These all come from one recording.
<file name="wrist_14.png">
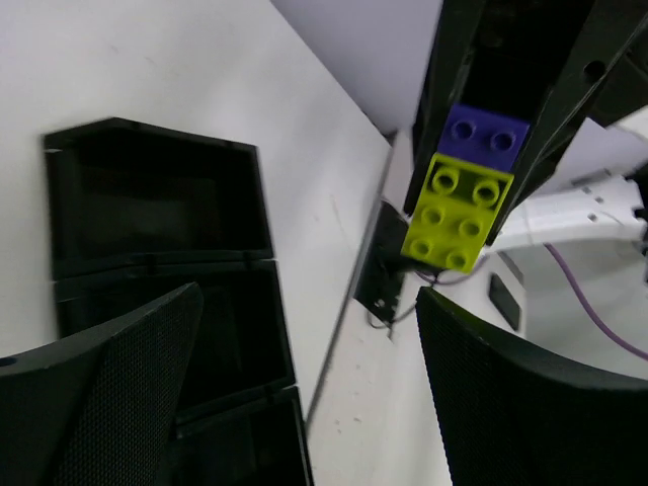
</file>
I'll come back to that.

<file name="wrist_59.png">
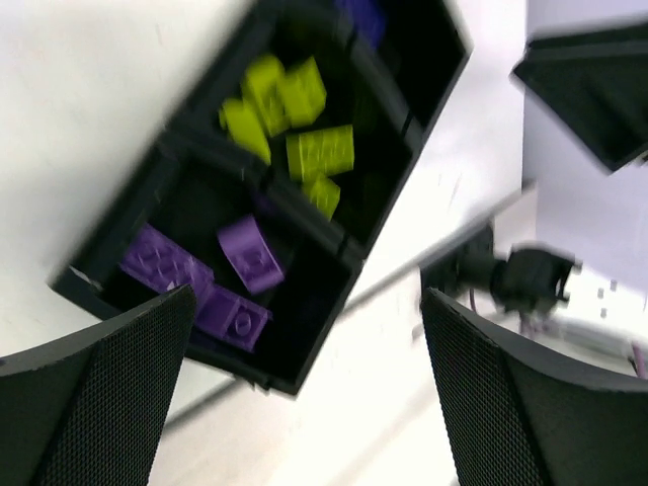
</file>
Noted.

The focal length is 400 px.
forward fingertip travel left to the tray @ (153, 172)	110 millimeters.
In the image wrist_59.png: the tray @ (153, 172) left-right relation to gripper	Left.
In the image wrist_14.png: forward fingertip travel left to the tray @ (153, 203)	201 millimeters.
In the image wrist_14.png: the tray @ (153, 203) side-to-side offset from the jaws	Left 166 millimeters.
